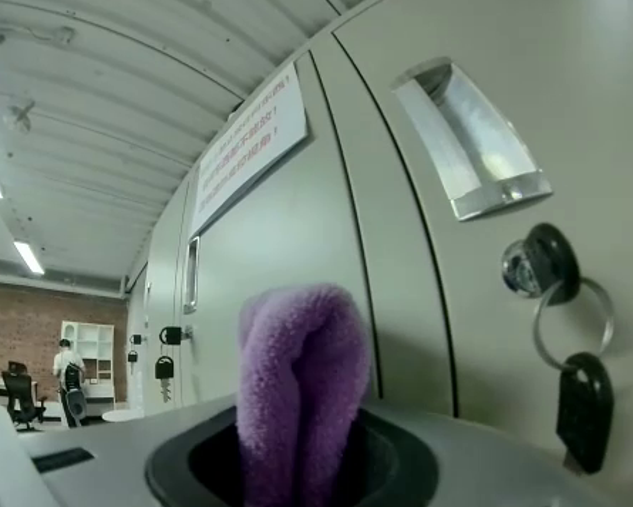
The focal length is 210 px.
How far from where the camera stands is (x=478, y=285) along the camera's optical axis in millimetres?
74

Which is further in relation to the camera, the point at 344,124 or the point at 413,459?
the point at 344,124

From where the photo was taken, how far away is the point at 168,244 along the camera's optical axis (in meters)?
0.356

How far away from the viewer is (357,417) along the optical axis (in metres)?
0.069

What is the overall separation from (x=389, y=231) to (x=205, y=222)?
217 millimetres

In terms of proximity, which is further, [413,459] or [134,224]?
[134,224]

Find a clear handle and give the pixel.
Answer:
(470,140)

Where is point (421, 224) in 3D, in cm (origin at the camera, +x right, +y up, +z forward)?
(4.8, 1.4, 9.5)

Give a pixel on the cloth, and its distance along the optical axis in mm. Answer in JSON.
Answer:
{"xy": [292, 396], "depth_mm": 63}

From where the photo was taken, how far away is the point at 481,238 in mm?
78

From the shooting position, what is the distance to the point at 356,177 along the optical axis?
0.405 ft

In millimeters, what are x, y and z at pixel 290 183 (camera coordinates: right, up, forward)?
(-18, 53, 159)

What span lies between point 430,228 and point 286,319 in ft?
0.241

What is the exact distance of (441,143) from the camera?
0.096 metres

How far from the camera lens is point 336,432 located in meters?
0.062

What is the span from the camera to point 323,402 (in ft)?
0.213

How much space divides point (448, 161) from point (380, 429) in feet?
0.383

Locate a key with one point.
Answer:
[579,413]

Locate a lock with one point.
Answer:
(536, 262)

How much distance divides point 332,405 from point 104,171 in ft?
7.436

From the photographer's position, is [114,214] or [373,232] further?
[114,214]
